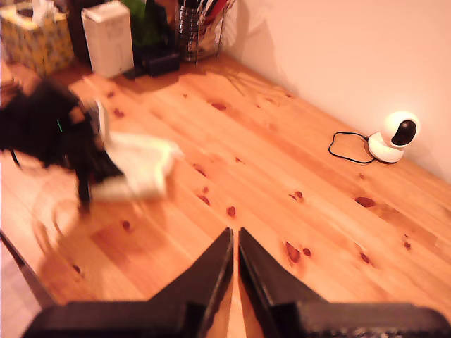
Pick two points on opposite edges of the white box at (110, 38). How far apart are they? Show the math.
True size ≈ 10.4 cm
Endpoints: (87, 43), (130, 35)
Apparent size = √((130 - 87)² + (43 - 35)²) = 44 px
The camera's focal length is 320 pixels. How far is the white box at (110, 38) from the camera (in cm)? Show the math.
Distance = focal length · true size / apparent size = 320 · 10.4 / 44 = 75.6 cm
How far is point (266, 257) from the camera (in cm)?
10.3
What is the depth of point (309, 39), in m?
0.838
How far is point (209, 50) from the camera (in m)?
1.001
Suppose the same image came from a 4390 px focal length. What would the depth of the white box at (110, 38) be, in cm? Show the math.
Distance = focal length · true size / apparent size = 4390 · 10.4 / 44 = 1037.6 cm
